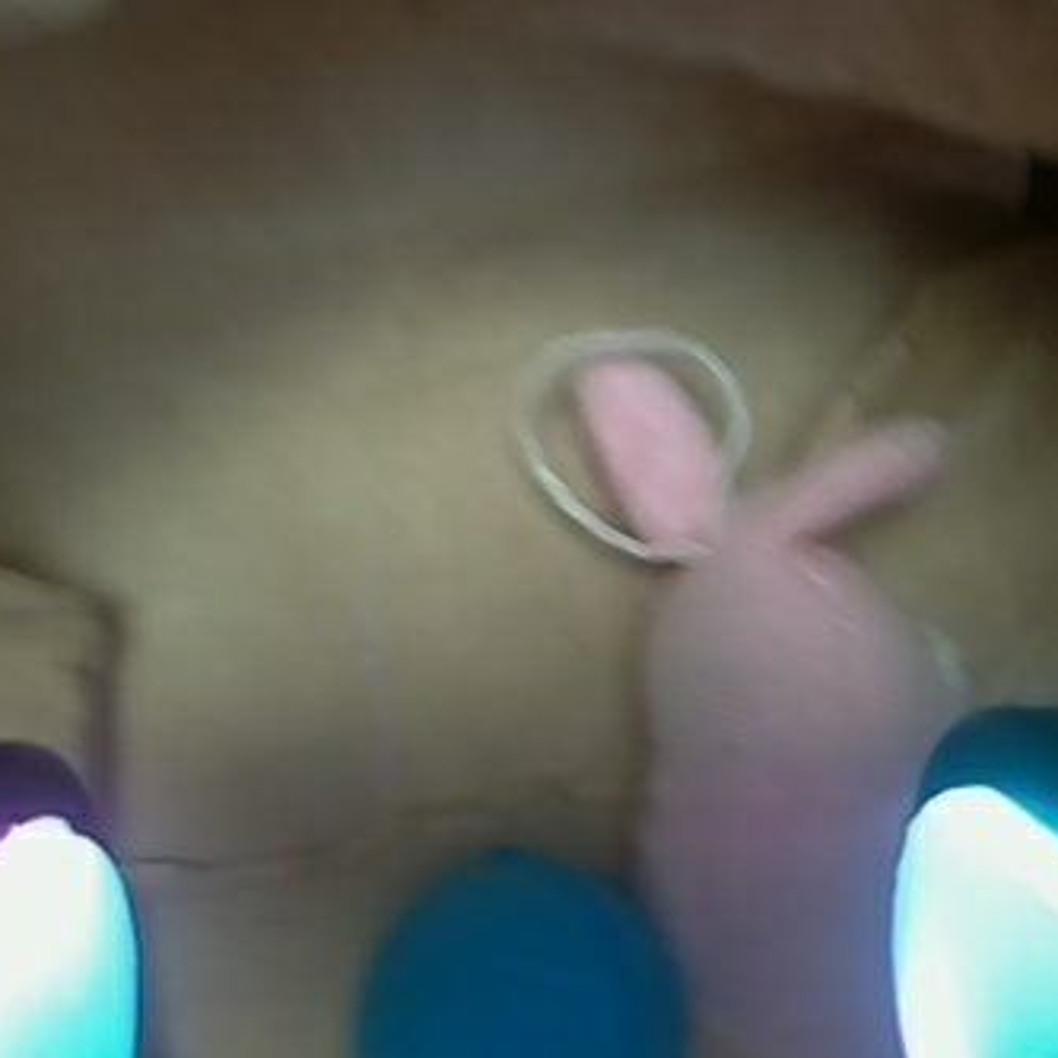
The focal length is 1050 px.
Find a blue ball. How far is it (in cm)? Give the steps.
Pixel: (525, 1030)
Edges: (354, 1023), (687, 1023)
Apparent size = 687 − 354 = 333 px
Actual size ≈ 3.8 cm
Distance = focal length × actual size ÷ apparent size = 1050 × 3.8 ÷ 333 = 12.0 cm
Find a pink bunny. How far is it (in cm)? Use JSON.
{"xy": [767, 735], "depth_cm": 11.5}
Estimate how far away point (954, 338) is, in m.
0.143
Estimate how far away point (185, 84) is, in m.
0.118
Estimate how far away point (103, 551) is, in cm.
14.3
